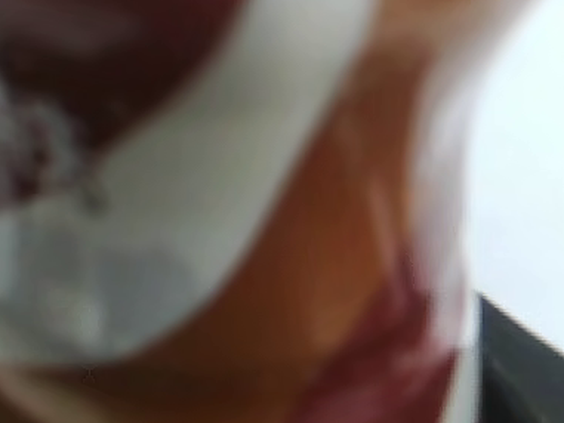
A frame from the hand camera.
distance from camera to the spot at column 511, row 123?
a: 18 centimetres b: 30 centimetres
-> b
What's the straight distance from the spot at column 544, row 161 over to the spot at column 495, row 161 (centimeters)? No need to be exact.
-> 2 centimetres
Checking: how far is the spot at column 495, row 161 from my camera right now?
a: 63 centimetres b: 135 centimetres c: 29 centimetres d: 14 centimetres
-> c
The spot at column 544, row 161 is how far from the camera?
a: 58 centimetres b: 29 centimetres
-> b
How far is the spot at column 558, row 73 from where the picture was taken?
a: 30 centimetres b: 54 centimetres
-> a
